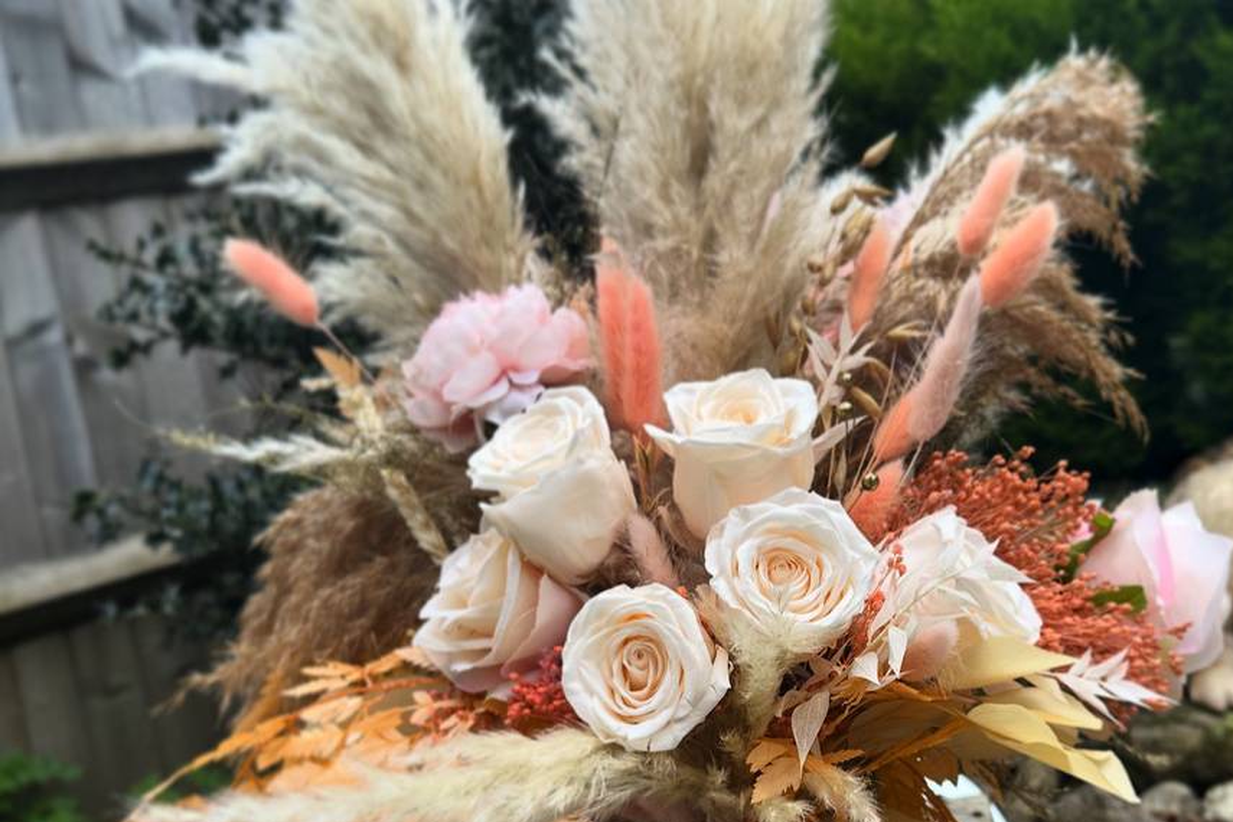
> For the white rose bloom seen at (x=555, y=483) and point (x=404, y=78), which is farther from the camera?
point (x=404, y=78)
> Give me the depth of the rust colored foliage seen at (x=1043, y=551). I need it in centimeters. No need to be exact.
66
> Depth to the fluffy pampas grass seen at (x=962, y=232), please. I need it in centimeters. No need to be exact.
68
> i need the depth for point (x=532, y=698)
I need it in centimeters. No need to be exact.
64
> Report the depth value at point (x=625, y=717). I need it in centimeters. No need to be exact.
62
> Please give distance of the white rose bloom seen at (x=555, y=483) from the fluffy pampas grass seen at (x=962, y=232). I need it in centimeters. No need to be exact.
20
